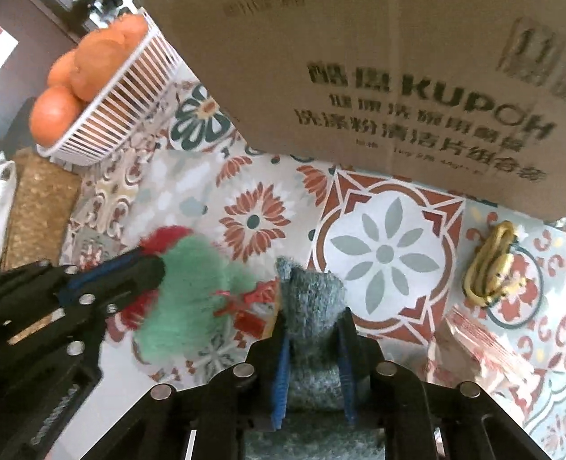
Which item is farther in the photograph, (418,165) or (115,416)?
(115,416)

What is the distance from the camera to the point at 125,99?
0.236 meters

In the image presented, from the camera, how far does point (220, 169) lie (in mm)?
217

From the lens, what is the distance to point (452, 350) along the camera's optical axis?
0.108 meters

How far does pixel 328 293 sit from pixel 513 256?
5.29 inches

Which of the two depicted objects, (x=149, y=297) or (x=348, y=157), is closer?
(x=149, y=297)

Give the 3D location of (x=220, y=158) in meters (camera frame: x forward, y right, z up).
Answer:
(0.221, -0.053, 0.060)

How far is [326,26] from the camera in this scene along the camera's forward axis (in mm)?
74

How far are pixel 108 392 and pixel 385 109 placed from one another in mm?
328

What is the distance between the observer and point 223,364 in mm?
175

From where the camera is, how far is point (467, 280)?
0.425 ft

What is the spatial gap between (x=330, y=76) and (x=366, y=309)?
0.129 meters

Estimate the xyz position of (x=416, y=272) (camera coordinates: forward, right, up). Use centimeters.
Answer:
(15.1, 8.0, -2.5)

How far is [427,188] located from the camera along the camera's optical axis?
16.2 centimetres

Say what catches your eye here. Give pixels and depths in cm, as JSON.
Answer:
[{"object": "box", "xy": [398, 72], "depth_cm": 8.2}]

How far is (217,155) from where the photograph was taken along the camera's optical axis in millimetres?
223

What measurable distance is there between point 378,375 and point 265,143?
16.1 centimetres

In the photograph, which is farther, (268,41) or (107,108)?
(107,108)
